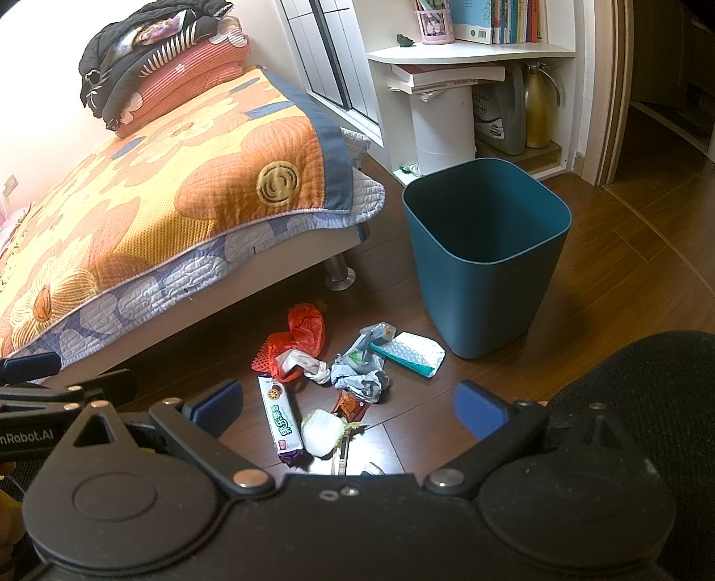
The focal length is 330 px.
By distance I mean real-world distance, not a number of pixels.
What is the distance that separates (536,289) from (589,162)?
0.690 m

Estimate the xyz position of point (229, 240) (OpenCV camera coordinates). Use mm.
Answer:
(-197, -107, 503)

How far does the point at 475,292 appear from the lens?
428 millimetres

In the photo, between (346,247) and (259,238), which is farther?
(346,247)

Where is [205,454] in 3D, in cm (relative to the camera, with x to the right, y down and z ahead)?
(-3.2, 3.2, 6.2)

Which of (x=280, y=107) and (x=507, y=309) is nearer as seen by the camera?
(x=507, y=309)

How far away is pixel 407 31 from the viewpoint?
2.128ft

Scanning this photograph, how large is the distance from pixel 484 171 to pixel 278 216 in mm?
366

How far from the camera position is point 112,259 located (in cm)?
44.8

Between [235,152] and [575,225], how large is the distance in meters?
0.830

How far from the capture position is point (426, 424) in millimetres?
548

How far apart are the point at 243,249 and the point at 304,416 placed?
0.329 meters

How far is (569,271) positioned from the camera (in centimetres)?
64.6

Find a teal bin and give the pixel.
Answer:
(485, 255)

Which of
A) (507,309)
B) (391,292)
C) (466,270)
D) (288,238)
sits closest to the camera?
(466,270)

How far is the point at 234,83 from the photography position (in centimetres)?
95.0

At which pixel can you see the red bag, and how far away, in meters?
(304, 333), 0.691 meters

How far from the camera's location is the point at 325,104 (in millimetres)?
1312

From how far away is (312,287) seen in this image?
2.638 ft
